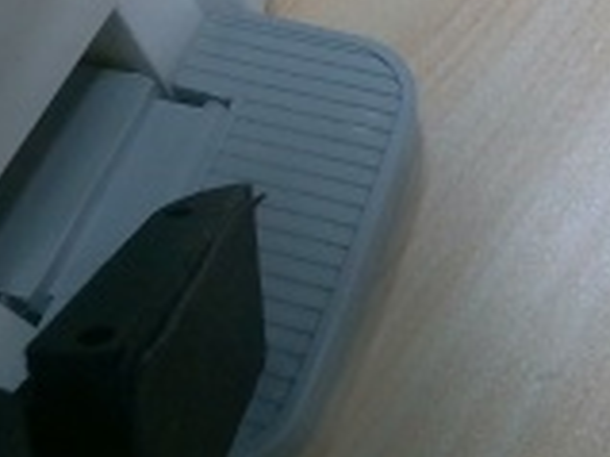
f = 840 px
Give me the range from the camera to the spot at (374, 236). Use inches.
4.8 inches
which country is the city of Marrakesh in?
Marrakesh is in Morocco.
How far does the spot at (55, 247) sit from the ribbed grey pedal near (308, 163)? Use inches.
1.5 inches
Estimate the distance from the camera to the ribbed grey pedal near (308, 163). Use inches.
5.0 inches
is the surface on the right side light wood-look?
Yes, pale wood grain.
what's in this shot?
A blurry close-up of a black gripper jaw in front of a grey plastic piece with a ribbed top and rounded corners, on a light wood-look surface.
